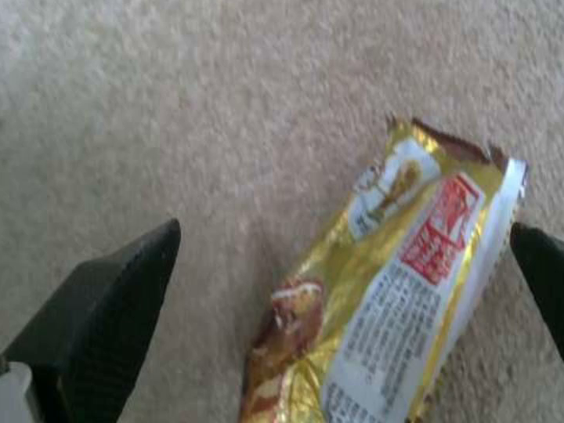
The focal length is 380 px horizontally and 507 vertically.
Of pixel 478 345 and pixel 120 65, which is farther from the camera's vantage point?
pixel 120 65

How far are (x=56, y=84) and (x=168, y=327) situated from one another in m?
0.111

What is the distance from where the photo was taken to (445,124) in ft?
0.571

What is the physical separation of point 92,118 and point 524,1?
0.216 m

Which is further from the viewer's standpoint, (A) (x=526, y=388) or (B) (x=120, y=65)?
(B) (x=120, y=65)

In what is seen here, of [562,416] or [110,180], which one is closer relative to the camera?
[562,416]

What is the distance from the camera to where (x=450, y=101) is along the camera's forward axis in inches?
6.91

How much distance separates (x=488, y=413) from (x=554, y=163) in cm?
8.9

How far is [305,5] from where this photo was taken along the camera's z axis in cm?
19.0

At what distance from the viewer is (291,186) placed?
17.7 centimetres

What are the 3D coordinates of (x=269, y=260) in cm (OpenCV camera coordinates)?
(-0.5, 1.6, 17.2)

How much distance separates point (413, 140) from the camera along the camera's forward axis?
15.4 centimetres

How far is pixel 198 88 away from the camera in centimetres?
18.9

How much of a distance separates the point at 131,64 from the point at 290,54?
3.10 inches

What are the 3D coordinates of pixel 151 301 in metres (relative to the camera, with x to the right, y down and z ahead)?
(-0.035, 0.018, 0.105)

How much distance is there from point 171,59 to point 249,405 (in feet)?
0.423

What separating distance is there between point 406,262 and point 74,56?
18.1 centimetres

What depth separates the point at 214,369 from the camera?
16.5 cm

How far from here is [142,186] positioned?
7.18 inches

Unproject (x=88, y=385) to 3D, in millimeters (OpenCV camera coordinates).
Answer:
(-39, 26, 79)

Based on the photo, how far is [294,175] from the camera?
17.8cm
